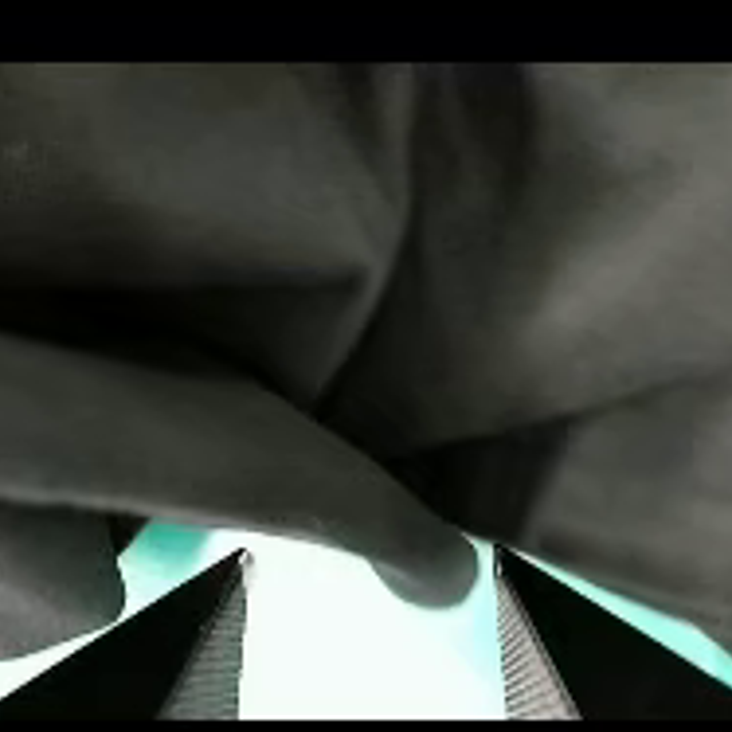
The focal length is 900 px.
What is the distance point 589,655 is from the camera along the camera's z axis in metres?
0.121

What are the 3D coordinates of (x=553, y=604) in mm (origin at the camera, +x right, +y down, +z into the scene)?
(29, 37, 139)

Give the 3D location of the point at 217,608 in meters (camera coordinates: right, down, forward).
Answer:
(-0.023, 0.037, 0.133)

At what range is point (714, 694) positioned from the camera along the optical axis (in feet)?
0.358

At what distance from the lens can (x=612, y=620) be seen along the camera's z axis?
0.436ft

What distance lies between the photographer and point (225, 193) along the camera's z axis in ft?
0.439

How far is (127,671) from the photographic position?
11.0cm

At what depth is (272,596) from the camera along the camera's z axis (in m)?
0.197

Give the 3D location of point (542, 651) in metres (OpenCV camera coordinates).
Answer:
(0.027, 0.043, 0.134)

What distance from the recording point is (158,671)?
0.365ft

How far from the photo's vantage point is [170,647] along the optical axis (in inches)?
4.63

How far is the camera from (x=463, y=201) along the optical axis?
0.471ft
